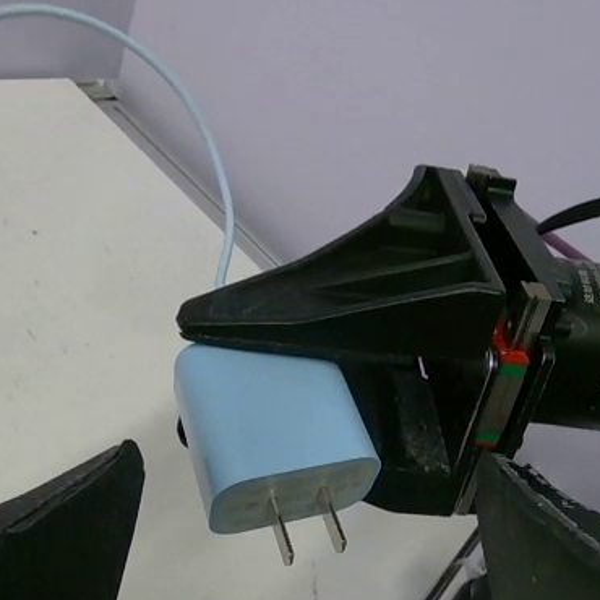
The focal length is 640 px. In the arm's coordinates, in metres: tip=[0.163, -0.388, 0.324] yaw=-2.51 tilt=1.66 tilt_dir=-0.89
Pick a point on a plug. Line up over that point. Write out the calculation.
Plug: at (279, 441)
Where the gripper would land: (308, 463)
Offset right in the image ≈ -0.009 m
Offset up in the image ≈ 0.001 m
Image right, in the arm's axes = (cos(yaw), sin(yaw)) = (cos(-2.51), sin(-2.51)) = (-0.807, -0.590)
Image up, in the arm's axes = (-sin(yaw), cos(yaw)) = (0.590, -0.807)
Move = offset right × image right + offset up × image up = -0.009 × (-0.807, -0.590) + 0.001 × (0.590, -0.807) = (0.008, 0.005) m
Target = tip + move = (0.163, -0.388) + (0.008, 0.005) = (0.171, -0.383) m
Length of the move = √(0.008² + 0.005²) = 0.009 m
Lined up before moving (within 0.02 m)? 0.009 < 0.02, so yes
